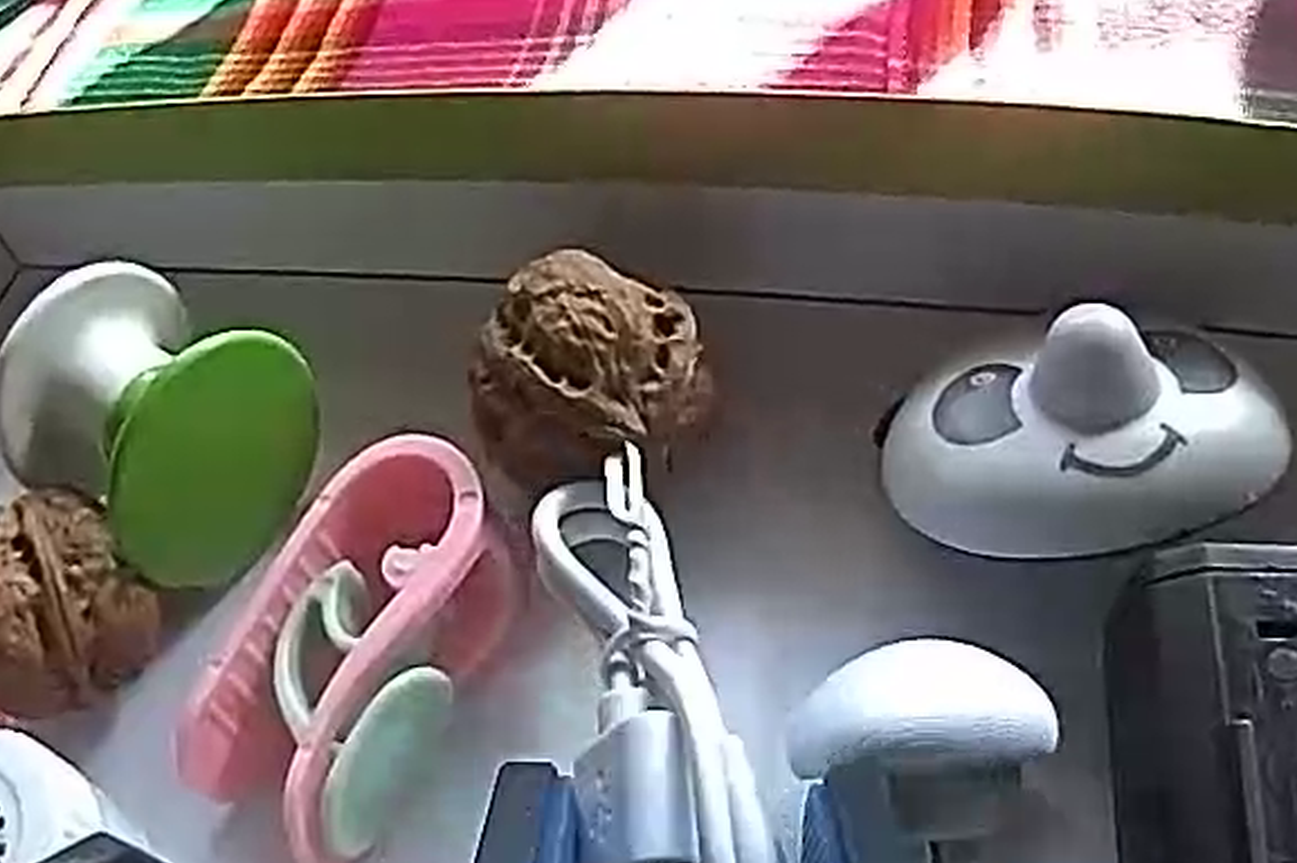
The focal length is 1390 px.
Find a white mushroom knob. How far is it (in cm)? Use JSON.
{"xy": [922, 722], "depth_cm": 12.2}
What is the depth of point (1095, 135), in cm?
14.8
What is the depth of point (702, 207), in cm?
17.2
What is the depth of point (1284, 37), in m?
0.200
